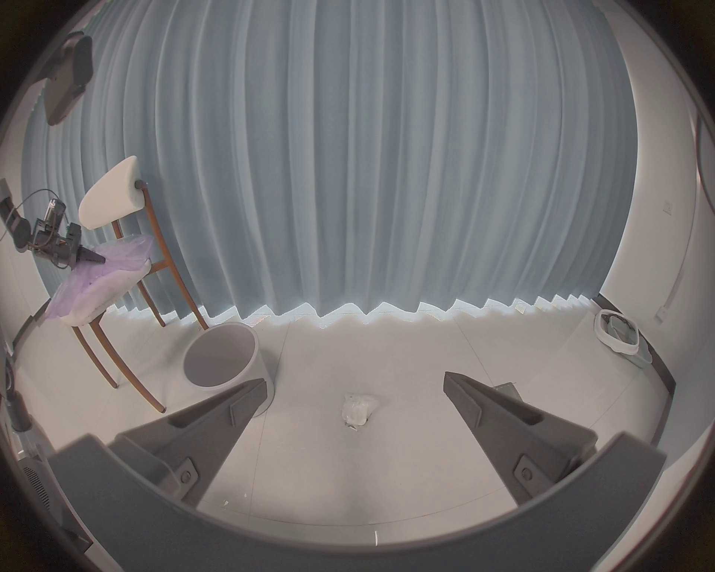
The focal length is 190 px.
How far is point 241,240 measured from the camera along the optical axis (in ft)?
2.300

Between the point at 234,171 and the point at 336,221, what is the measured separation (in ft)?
1.454

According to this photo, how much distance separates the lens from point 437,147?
50.8cm

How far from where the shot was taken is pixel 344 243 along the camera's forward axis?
2.516ft

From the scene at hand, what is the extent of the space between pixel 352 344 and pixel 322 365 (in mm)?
151

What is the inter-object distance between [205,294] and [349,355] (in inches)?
28.73

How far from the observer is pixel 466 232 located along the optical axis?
26.76 inches

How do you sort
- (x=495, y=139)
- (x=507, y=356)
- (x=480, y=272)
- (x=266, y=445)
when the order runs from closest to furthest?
(x=266, y=445), (x=495, y=139), (x=507, y=356), (x=480, y=272)

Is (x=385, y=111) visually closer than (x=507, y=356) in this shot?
Yes

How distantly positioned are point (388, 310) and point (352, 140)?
2.426 feet

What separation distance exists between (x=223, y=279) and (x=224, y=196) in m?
0.409

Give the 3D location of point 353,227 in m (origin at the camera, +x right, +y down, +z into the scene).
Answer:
(-0.013, -0.229, 0.725)

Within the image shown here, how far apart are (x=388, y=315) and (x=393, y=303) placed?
0.202 ft

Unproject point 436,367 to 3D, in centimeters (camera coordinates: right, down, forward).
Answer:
(29.5, 29.9, 65.4)

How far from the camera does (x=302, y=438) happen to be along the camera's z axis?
45.0 centimetres

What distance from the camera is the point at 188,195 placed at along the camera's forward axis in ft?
1.852

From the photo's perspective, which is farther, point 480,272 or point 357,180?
point 480,272

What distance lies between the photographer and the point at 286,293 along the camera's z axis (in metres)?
0.820

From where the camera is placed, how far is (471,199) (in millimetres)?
612

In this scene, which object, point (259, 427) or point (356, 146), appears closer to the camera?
point (259, 427)

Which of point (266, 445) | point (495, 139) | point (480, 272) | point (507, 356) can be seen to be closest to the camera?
point (266, 445)

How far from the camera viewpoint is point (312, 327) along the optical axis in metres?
0.841

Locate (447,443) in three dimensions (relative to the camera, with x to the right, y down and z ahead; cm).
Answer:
(25.7, 44.6, 42.3)
